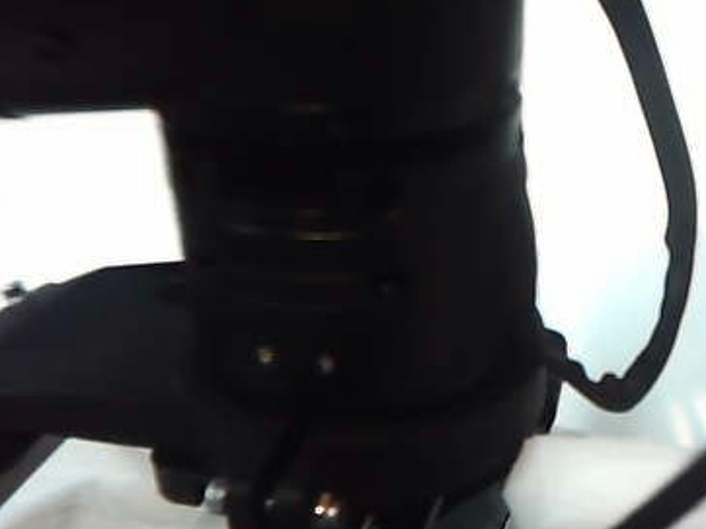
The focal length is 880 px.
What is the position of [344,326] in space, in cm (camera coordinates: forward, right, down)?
(12.6, -0.1, 0.9)

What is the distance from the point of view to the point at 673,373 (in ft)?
0.82

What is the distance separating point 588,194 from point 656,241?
0.03 m

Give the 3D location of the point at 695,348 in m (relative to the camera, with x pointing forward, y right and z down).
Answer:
(0.250, 0.100, 0.025)

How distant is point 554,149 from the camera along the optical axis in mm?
313

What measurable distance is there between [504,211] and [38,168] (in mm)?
373

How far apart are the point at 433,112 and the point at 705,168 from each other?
19.7 centimetres

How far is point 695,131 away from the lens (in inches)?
11.38

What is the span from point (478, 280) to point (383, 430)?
0.03 meters

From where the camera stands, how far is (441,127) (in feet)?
0.38

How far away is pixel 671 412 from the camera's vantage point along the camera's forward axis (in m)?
0.24

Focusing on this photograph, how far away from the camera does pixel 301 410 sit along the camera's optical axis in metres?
0.13

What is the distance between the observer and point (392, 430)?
0.13 meters

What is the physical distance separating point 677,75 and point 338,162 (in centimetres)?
22.9

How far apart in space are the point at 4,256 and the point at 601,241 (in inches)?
10.93

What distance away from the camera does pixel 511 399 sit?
13.6cm

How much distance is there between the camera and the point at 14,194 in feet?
1.48

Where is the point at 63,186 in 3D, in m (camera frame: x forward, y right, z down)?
(0.437, -0.134, -0.037)
